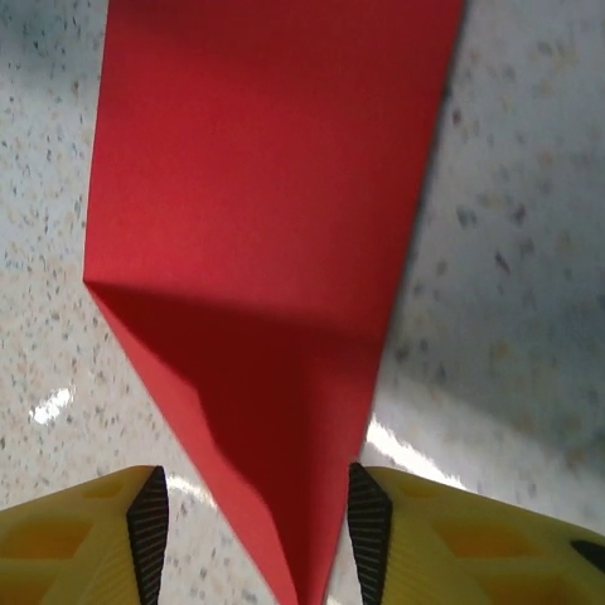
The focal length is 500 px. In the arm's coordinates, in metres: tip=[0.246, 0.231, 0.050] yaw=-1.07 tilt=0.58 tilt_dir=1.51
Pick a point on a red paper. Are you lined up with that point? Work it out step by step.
Red paper: pixel (265, 131)
Where the gripper would land: (335, 417)
Error right in the picture: about -0.020 m
Error up in the picture: about 0.072 m
Picture right, in the arm's axes = (cos(yaw), sin(yaw)) = (cos(-1.07), sin(-1.07)) = (0.480, -0.877)
Picture up, in the arm's axes = (-sin(yaw), cos(yaw)) = (0.877, 0.480)
Move = error right * picture right + error up * picture up = -0.020 * (0.480, -0.877) + 0.072 * (0.877, 0.480) = (0.054, 0.052) m
Target = tip + move = (0.246, 0.231) + (0.054, 0.052) = (0.300, 0.283) m
Length of the move = sqrt(0.054^2 + 0.052^2) = 0.075 m
Lined up (within 0.02 m)? 0.075 >= 0.02, so no
